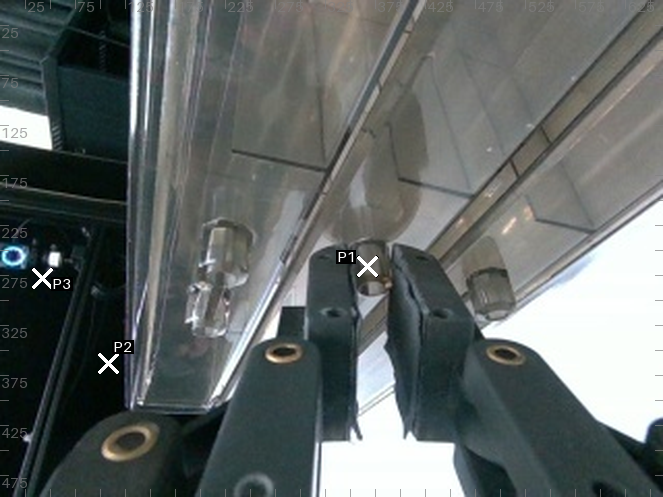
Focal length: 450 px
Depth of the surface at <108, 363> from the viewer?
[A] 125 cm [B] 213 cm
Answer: [A]
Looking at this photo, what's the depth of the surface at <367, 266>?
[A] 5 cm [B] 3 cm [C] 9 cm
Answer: [C]
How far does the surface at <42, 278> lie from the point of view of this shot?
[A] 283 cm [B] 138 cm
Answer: [B]
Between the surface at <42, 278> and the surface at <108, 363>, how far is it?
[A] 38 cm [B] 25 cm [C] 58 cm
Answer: [A]
